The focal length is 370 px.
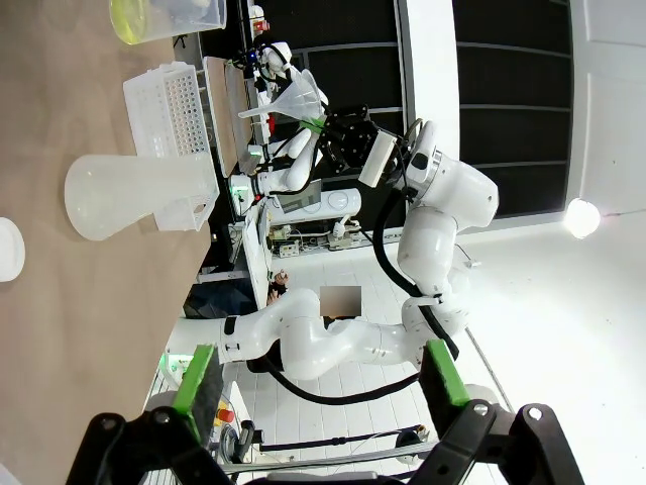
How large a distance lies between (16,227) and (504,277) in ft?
14.06

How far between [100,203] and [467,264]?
433.0 centimetres

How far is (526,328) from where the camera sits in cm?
305.3

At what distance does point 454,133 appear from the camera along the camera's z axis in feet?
13.25

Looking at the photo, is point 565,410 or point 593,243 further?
point 593,243

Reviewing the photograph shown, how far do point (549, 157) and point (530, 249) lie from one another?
137.9 centimetres

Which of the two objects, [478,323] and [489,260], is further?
[489,260]

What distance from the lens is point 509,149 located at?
167.31 inches

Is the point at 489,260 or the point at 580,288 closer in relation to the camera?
the point at 580,288

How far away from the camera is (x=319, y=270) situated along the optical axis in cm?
448.9

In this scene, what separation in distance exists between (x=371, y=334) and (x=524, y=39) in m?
4.46

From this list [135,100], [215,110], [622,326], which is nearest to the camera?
[135,100]

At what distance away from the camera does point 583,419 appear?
2033mm

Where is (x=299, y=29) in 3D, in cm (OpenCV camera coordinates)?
(-24.1, -237.0, 347.7)

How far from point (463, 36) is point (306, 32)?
1787mm

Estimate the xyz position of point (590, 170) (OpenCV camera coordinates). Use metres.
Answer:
(3.676, -1.069, 3.954)

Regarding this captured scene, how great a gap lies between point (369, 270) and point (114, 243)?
4012 millimetres

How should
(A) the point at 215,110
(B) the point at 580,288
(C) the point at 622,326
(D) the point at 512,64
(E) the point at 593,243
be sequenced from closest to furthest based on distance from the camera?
(A) the point at 215,110
(C) the point at 622,326
(B) the point at 580,288
(D) the point at 512,64
(E) the point at 593,243

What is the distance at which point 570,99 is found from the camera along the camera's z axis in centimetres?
384.8

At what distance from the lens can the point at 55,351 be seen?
27.9cm

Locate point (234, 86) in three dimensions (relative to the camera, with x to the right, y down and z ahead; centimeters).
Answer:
(-53.9, -100.8, 208.0)

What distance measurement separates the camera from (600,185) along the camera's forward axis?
383.3 cm

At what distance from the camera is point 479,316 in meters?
3.34
